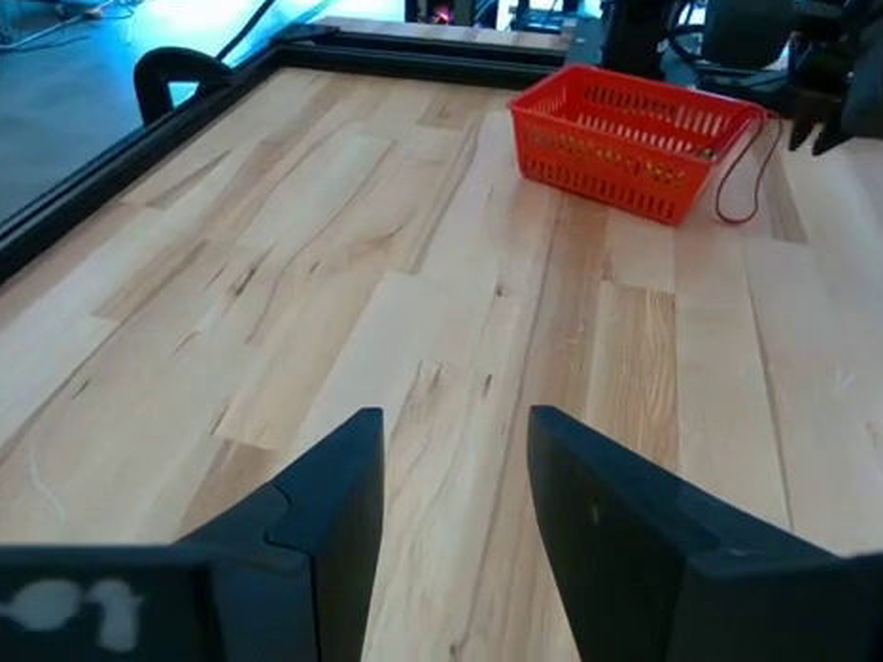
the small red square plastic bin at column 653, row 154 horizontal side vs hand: right
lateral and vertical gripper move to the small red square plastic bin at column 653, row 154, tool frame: right 14.7 cm and up 2.7 cm
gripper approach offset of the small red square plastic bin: 31.1 cm
